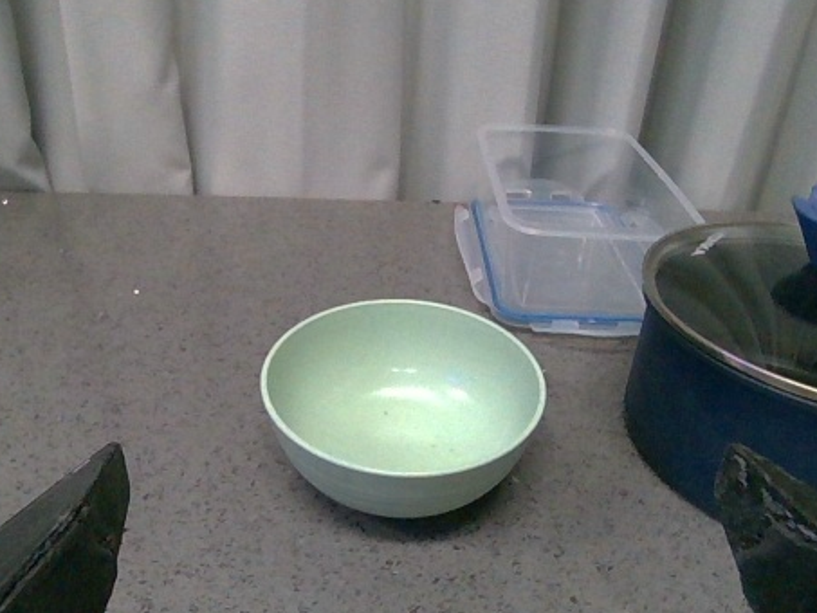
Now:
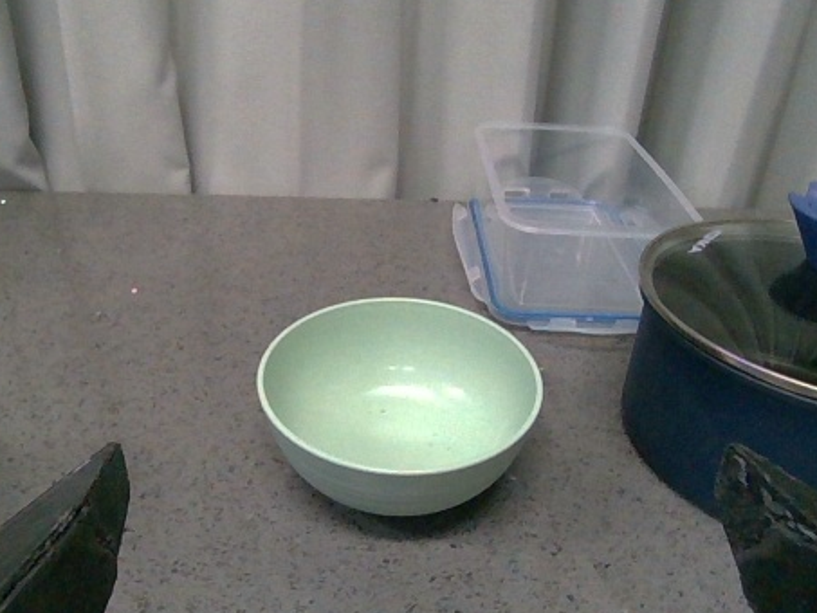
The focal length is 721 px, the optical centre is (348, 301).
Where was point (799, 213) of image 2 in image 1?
[802, 216]
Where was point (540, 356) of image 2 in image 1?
[542, 358]
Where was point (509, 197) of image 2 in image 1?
[511, 199]
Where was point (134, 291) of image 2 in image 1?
[136, 292]
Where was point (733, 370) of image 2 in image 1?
[735, 372]
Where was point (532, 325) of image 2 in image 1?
[535, 327]
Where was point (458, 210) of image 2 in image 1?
[460, 211]
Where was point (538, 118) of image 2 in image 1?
[540, 120]
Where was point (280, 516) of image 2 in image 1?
[283, 518]
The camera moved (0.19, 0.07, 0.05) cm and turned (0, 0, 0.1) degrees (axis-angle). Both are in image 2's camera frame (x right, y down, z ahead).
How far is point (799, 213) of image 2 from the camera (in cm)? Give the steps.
In image 1: (802, 216)
Lens distortion: small
Corrected for the turn = (802, 216) rotated by (0, 0, -0.1) degrees = (802, 215)
Shift in x = 802 - 799 = 3 px, too small to triangulate
Estimated depth ~ 33.2 cm
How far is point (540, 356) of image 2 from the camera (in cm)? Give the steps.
In image 1: (542, 358)
Lens distortion: small
Corrected for the turn = (542, 358) rotated by (0, 0, -0.1) degrees = (542, 358)
Shift in x = 542 - 540 = 2 px, too small to triangulate
Estimated depth ~ 46.7 cm
